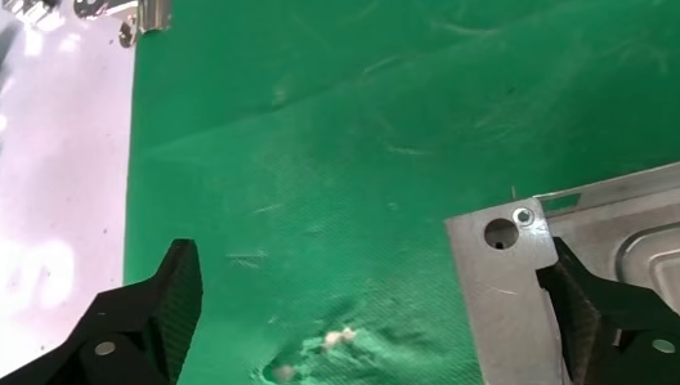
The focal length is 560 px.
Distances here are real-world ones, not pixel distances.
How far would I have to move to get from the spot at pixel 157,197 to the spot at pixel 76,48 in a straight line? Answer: Estimated: 34 cm.
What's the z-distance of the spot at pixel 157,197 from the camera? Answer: Roughly 26 cm from the viewpoint.
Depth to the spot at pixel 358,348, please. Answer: Its depth is about 19 cm.
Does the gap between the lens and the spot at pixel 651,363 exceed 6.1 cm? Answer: yes
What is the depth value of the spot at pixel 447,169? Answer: I'd estimate 20 cm.
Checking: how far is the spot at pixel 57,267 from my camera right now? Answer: The camera is 45 cm from the spot at pixel 57,267.
